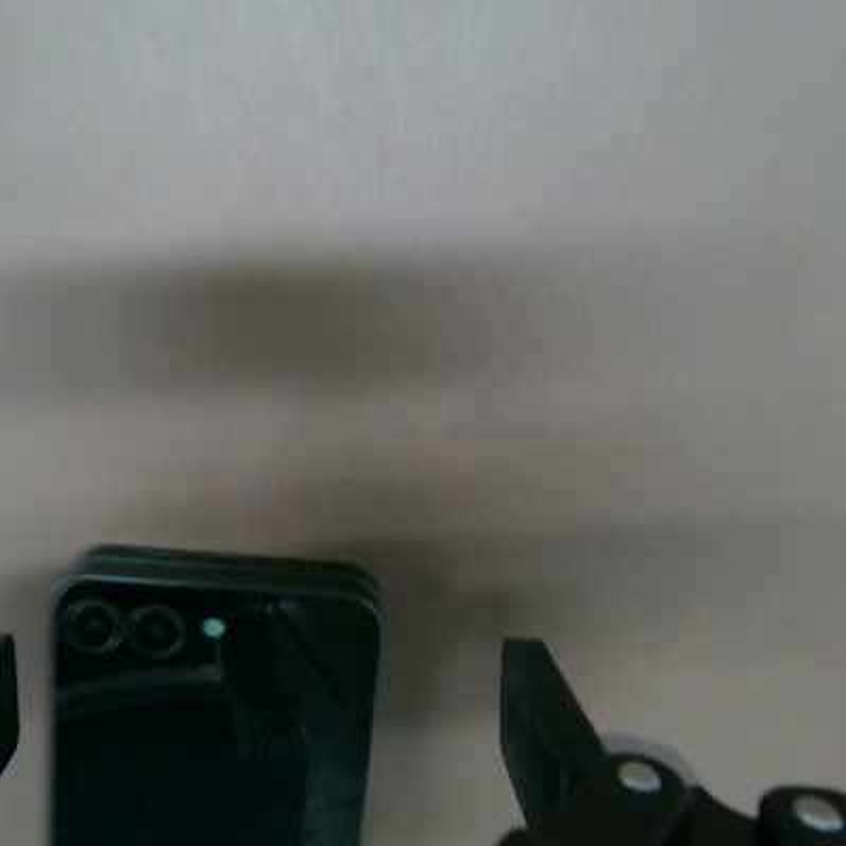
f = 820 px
Input: Quick one: fingertip distance to the longer black slab phone at (213,677)?
Output: 1.1 cm
